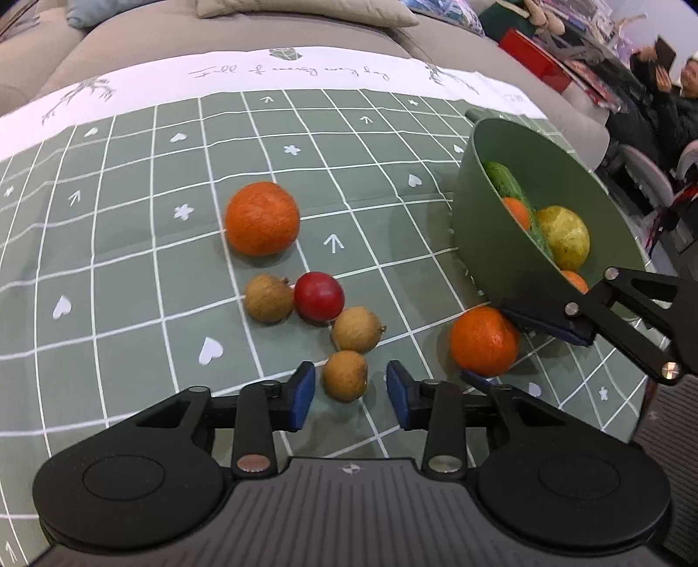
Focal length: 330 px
From the camera's point of view, is the bowl at pixel [488, 244] or the cucumber at pixel [501, 179] farther away? Reply in plain English.
=> Given the cucumber at pixel [501, 179] and the bowl at pixel [488, 244], the farther one from the lens is the cucumber.
From the camera's point of view, is the yellow fruit at pixel [563, 237] or the red fruit at pixel [319, 295] farther away? Reply in plain English.
=> Given the red fruit at pixel [319, 295] and the yellow fruit at pixel [563, 237], the farther one from the lens is the yellow fruit.
From the camera's point of view, is the point at [297, 200] or the large orange at pixel [262, 217] farther away? Reply in plain English.
=> Given the large orange at pixel [262, 217] and the point at [297, 200], the farther one from the lens is the point at [297, 200].
From the camera's point of view, is the point at [448, 388] or the green checked tablecloth at pixel [130, 271] farther away? Reply in plain English.
=> Given the green checked tablecloth at pixel [130, 271] and the point at [448, 388], the farther one from the lens is the green checked tablecloth at pixel [130, 271].
